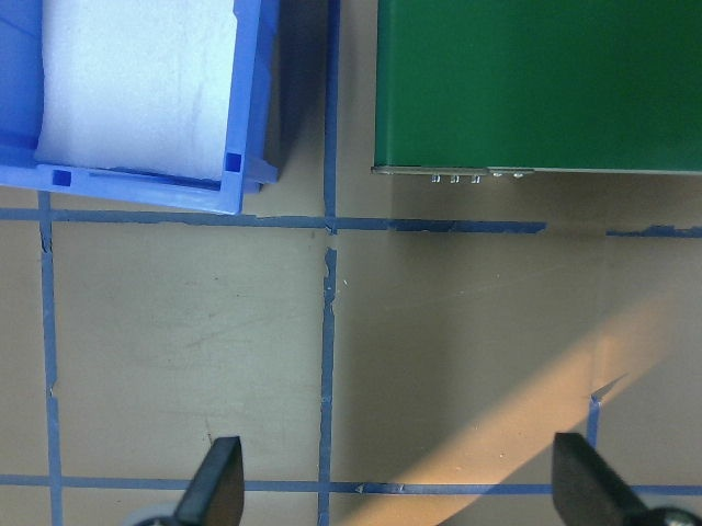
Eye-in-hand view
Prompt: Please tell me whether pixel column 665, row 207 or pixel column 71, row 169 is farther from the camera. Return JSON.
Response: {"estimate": "pixel column 665, row 207"}

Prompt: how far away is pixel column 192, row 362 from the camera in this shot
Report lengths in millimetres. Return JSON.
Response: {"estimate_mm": 447}

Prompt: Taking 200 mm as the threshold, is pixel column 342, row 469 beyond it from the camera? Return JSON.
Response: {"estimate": true}

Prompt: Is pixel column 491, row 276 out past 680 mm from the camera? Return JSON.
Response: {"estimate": false}

